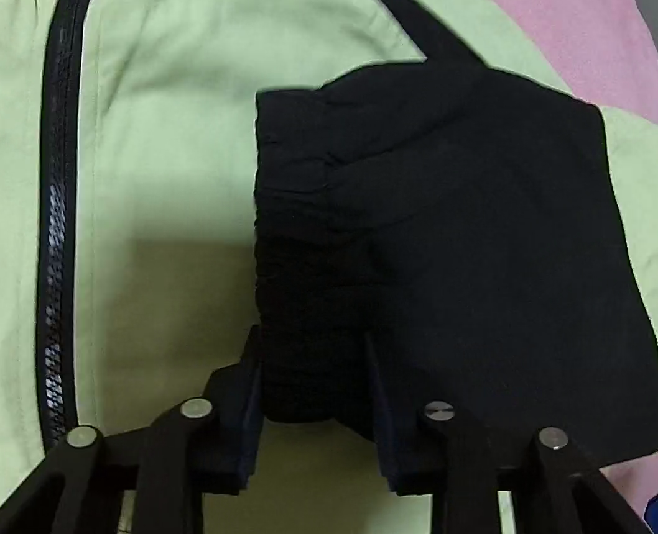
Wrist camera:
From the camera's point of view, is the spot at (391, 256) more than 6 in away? No.
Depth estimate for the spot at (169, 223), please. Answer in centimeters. Around 10.7 cm.
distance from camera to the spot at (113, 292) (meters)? Around 0.101 m.
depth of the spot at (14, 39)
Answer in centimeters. Around 8.2 cm.
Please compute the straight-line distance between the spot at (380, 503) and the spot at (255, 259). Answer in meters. Around 0.099 m.
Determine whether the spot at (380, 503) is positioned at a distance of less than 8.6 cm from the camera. No.
